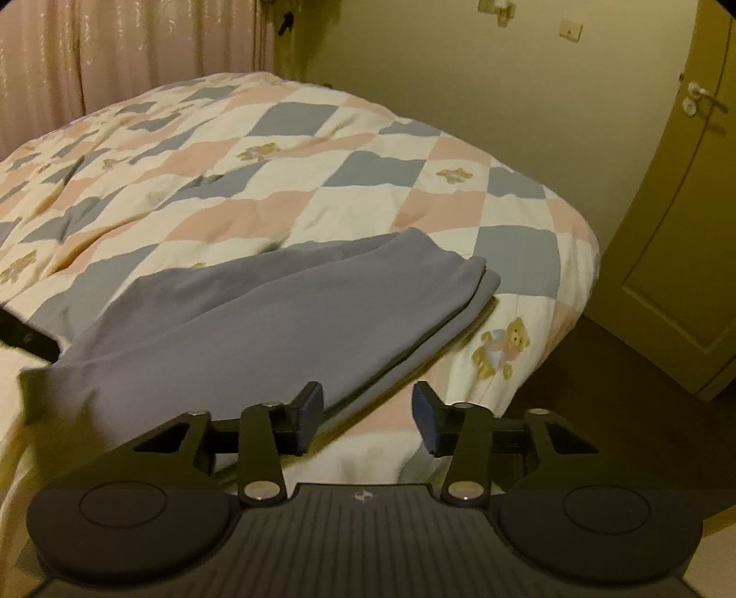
- From this vantage point, how far off is the garment at x=275, y=317?
- That's 0.258 metres.
- How far back from the lens is the spot at pixel x=239, y=65?
- Maybe 1.510 metres.
- Between the spot at pixel x=129, y=229 and the spot at pixel x=636, y=376, which is further from where the shot was taken?
- I think the spot at pixel x=636, y=376.
- Guess how far the spot at pixel x=163, y=207 is from the lens.
- Somewhere near 0.420 metres.
- please estimate depth for the spot at pixel x=221, y=214
- Maybe 0.393 metres.
- The spot at pixel x=638, y=406 closer than the spot at pixel x=250, y=303?
- no
- Checking: how far is the spot at pixel x=636, y=376 from the garment at x=275, y=317?
- About 1.338 metres.
